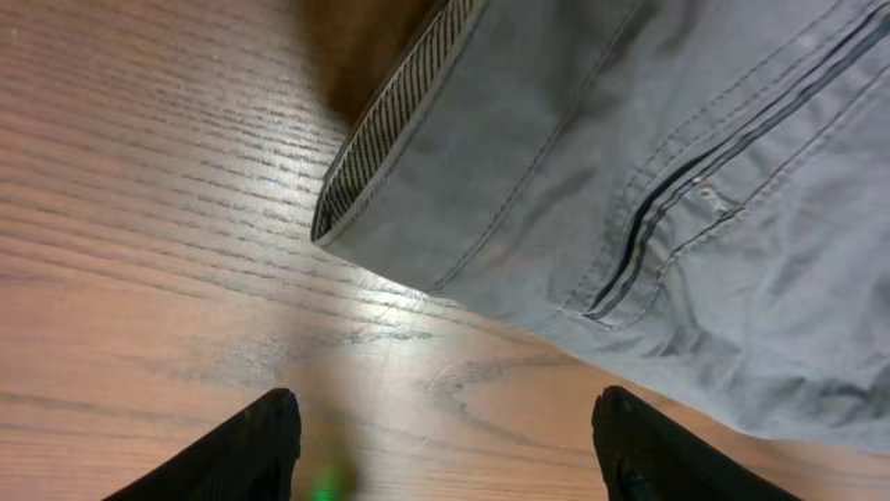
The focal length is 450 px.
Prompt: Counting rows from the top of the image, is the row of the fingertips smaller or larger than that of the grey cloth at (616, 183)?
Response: Larger

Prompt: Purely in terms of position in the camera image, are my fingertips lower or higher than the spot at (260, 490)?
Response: Higher

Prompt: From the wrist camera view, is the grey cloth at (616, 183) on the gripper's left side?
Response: No

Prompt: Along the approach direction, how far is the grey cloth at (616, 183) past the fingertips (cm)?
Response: 8.6 centimetres

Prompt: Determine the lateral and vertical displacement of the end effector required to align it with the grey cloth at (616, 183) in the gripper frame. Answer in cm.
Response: 6.1 centimetres right and 2.3 centimetres up

